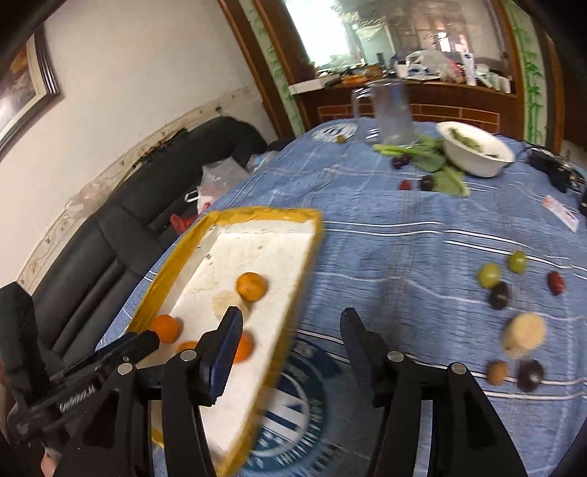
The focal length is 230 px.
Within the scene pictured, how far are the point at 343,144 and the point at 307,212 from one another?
30.4cm

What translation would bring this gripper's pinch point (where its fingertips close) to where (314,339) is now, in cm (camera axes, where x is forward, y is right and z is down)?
(6.3, 2.1, 4.1)

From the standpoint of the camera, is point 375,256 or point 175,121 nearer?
point 375,256

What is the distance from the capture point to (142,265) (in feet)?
2.686

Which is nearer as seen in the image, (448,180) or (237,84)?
(448,180)

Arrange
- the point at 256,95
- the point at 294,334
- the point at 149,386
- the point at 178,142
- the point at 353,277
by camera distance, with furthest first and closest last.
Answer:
the point at 256,95 > the point at 178,142 > the point at 353,277 > the point at 294,334 > the point at 149,386

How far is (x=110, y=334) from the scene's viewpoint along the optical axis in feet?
0.847

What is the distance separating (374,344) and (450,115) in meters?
1.091

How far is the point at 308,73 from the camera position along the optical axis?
3.419 feet

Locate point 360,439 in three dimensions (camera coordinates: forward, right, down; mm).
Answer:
(118, 52, 138)

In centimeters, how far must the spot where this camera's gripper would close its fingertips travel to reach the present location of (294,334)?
8.2

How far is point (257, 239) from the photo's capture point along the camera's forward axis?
1.038ft

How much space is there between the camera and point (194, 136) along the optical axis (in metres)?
1.023

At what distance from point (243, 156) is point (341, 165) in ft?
3.007

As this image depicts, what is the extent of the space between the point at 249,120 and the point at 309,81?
648 mm

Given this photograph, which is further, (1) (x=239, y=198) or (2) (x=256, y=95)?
(2) (x=256, y=95)

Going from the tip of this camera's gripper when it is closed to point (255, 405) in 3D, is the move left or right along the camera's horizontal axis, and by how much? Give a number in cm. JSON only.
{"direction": "left", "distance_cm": 2.6}

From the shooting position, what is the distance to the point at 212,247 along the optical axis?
13.29 inches

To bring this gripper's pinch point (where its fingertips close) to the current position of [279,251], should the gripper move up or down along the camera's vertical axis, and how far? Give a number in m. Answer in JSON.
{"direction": "up", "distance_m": 0.039}

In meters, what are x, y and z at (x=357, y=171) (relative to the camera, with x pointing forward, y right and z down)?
(0.369, 0.119, -0.145)

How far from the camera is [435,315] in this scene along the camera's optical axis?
165 millimetres

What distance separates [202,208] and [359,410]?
81.5 centimetres

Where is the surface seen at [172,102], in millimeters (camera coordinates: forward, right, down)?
(988, -699, -898)

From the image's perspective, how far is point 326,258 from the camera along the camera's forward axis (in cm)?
25.5

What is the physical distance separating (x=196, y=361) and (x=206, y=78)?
64.68 inches

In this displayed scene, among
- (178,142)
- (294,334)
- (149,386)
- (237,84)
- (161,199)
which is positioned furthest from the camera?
(237,84)

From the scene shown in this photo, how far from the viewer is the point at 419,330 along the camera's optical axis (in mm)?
160
